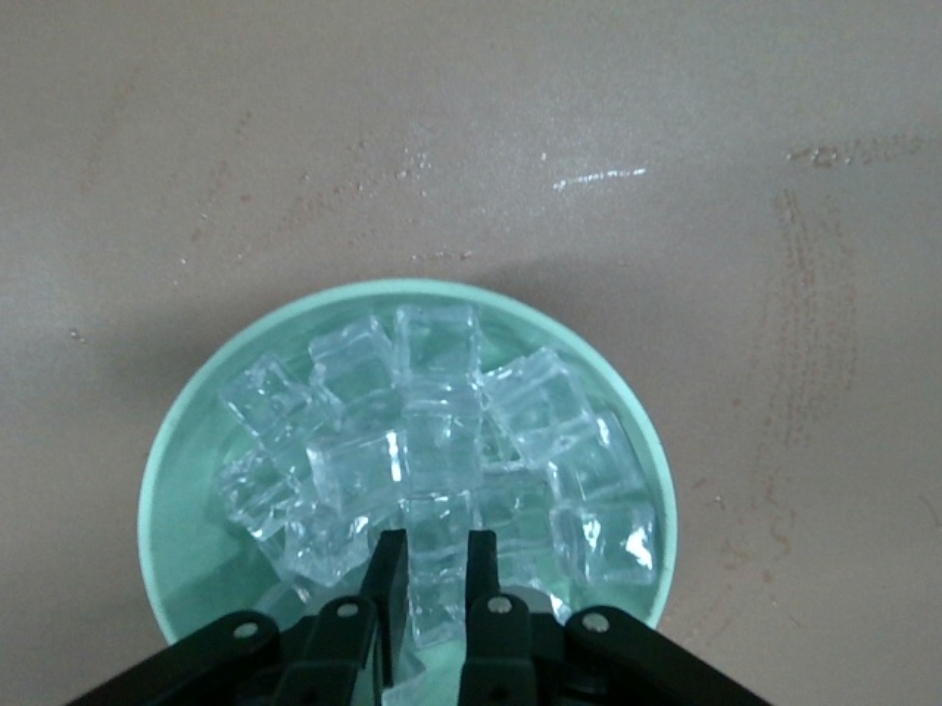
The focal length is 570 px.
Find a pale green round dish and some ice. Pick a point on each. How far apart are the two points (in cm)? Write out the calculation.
Pale green round dish: at (203, 569), depth ~ 15.4 cm
Ice: at (604, 540), depth ~ 15.7 cm
Gap in the image plane ~ 11.0 cm
Depth gap = 15.7 - 15.4 = 0.3 cm
Straight-line distance = sqrt(gap in the image plane**2 + depth gap**2) = sqrt(11.0**2 + 0.3**2) = 11.0 cm
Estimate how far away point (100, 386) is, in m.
0.187
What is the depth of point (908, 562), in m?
0.205
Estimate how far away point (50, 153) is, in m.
0.174
